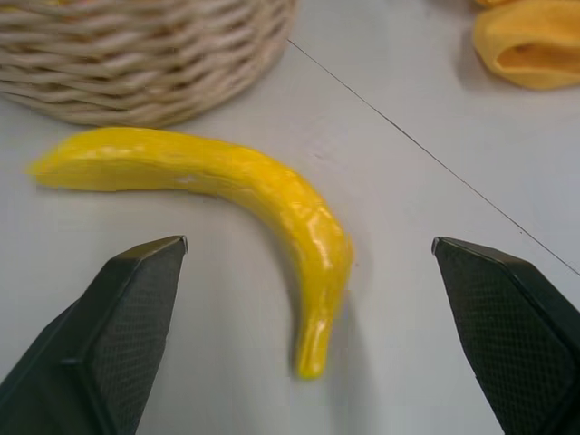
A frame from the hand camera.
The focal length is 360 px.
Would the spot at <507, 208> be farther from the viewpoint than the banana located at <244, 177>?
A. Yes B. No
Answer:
A
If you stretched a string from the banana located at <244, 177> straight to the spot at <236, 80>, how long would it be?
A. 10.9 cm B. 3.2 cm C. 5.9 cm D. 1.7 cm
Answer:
C
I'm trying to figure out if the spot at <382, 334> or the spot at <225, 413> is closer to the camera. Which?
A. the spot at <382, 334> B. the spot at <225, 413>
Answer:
B
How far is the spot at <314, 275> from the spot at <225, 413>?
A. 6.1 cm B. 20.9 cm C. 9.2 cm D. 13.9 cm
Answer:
A
